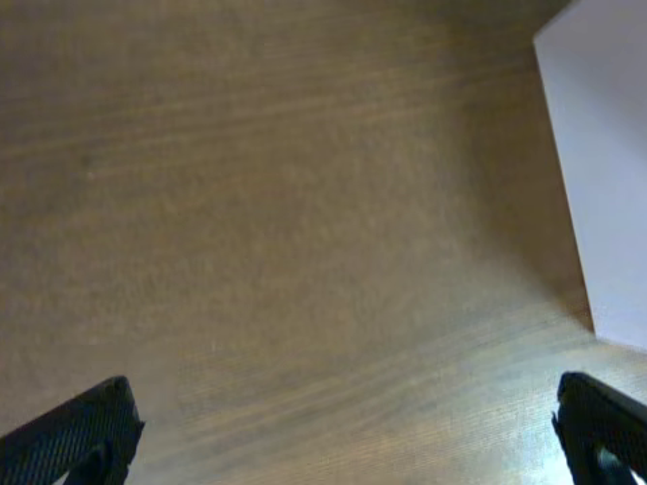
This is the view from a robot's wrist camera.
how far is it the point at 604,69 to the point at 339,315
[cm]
distance from the point at 604,69 to the point at 339,315 is roughly 18.8 centimetres
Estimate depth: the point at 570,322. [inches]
Looking through the camera, the point at 570,322 is about 10.1 inches away.
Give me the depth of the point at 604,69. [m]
Measured from the camera, the point at 604,69 is 0.207 metres away.
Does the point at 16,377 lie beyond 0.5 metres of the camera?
No
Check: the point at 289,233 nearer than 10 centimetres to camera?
No
